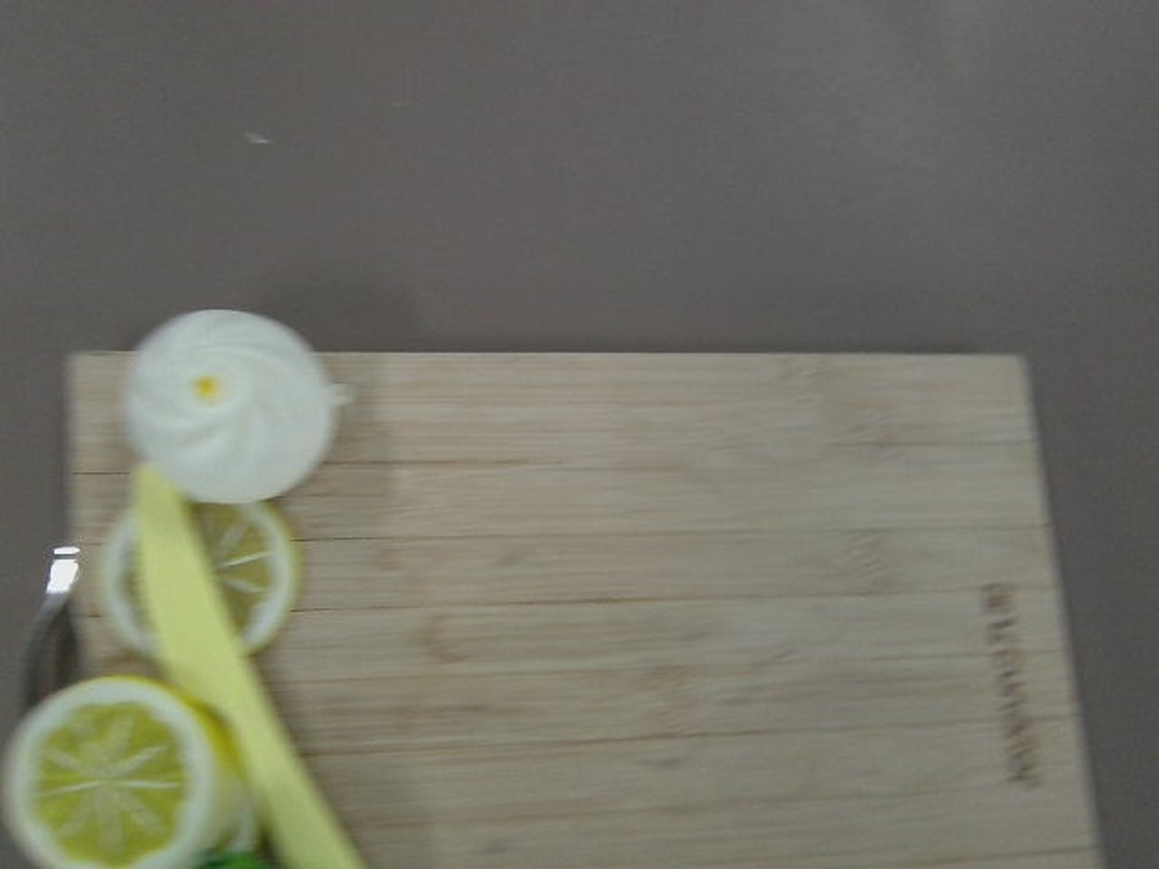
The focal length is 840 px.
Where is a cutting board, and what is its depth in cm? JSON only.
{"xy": [641, 611], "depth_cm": 27.8}
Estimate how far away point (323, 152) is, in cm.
30.5
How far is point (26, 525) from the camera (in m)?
0.276
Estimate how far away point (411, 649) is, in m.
0.269
